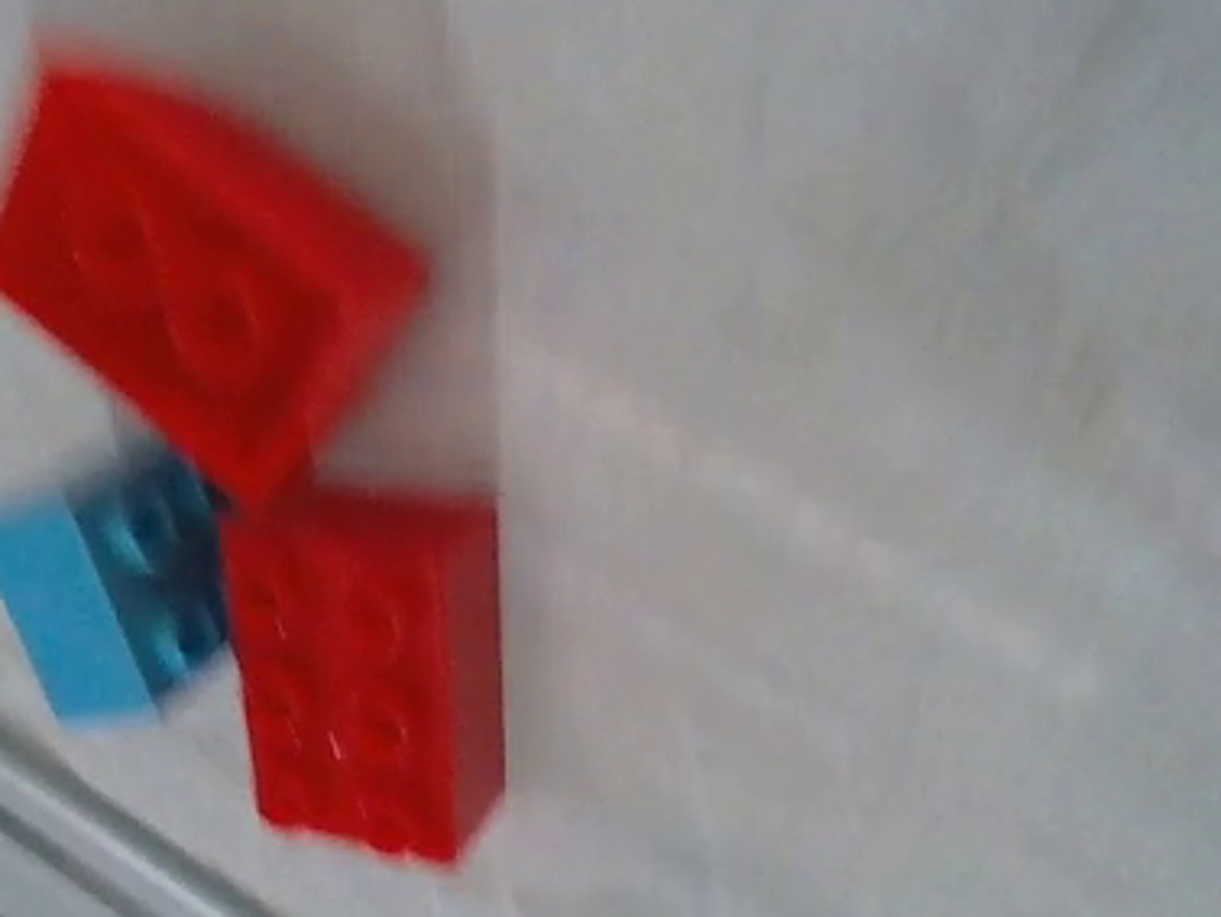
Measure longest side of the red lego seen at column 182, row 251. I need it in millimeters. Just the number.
49

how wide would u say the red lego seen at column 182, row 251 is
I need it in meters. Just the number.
0.035

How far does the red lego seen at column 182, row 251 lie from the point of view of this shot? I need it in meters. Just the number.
0.147

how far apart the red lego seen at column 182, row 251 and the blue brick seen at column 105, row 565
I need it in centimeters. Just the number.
4.2

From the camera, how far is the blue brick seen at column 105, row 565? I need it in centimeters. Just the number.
16.3

